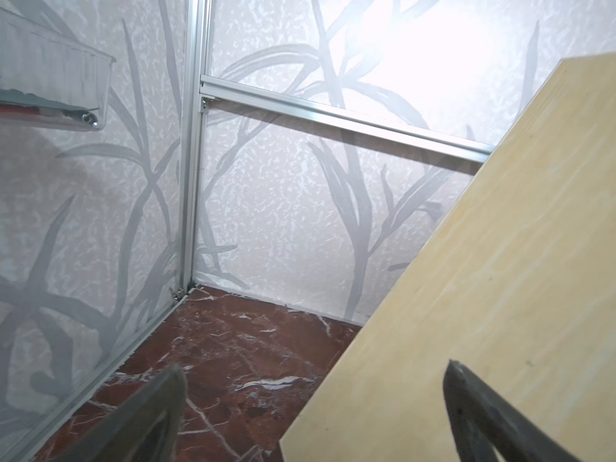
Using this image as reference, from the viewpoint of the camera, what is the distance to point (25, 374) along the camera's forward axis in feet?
1.024

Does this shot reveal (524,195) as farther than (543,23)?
No

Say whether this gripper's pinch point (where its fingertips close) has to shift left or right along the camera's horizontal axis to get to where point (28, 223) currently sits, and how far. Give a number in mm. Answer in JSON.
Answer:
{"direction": "left", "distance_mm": 302}

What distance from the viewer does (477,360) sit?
180mm

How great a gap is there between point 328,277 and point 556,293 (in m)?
0.448

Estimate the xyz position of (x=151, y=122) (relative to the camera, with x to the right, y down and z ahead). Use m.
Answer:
(-0.254, -0.165, 0.424)

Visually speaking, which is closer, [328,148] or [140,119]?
[140,119]

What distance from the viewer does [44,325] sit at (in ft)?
1.062

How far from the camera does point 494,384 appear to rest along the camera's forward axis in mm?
168

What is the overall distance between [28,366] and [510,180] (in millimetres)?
549

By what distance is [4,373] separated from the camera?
0.956 feet

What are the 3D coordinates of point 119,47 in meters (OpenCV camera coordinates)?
(-0.246, -0.224, 0.342)

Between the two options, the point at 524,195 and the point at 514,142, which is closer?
the point at 524,195

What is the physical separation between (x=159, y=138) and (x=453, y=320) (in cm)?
49.4

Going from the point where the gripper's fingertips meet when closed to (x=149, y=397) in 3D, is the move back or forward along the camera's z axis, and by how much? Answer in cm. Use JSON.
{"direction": "back", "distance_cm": 1.7}

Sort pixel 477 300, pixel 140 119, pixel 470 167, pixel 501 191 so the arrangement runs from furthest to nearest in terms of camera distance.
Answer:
1. pixel 470 167
2. pixel 140 119
3. pixel 501 191
4. pixel 477 300

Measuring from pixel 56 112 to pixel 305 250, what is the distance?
0.447 meters

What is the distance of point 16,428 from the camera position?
0.313 m

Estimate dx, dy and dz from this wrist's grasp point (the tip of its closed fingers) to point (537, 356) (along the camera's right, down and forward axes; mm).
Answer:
(142, 23, 64)

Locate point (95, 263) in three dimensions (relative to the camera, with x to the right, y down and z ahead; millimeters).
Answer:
(-304, 44, 377)

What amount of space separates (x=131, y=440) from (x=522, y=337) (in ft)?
0.699

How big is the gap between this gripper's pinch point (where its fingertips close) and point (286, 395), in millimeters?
344

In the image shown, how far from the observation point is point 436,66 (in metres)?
0.451

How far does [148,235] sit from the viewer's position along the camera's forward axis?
47.8cm

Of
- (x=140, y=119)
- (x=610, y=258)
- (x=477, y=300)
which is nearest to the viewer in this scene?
(x=610, y=258)

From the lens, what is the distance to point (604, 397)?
0.134 metres

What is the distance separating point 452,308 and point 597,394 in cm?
8.4
